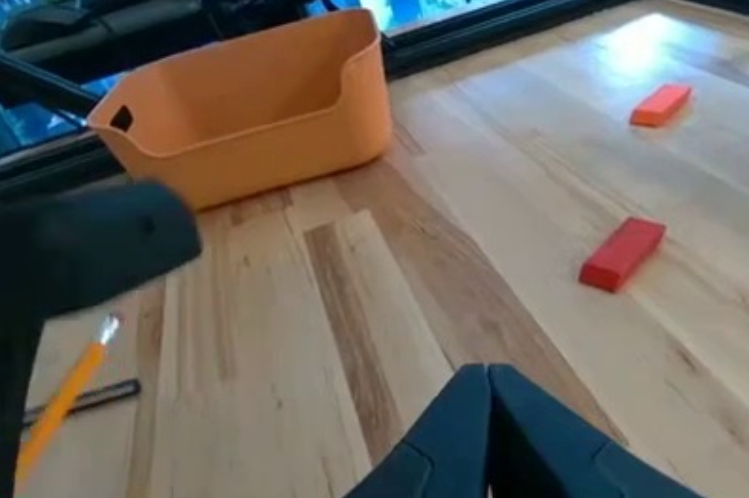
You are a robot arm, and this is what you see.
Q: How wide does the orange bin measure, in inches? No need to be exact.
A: 7
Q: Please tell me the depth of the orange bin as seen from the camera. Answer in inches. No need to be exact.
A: 20
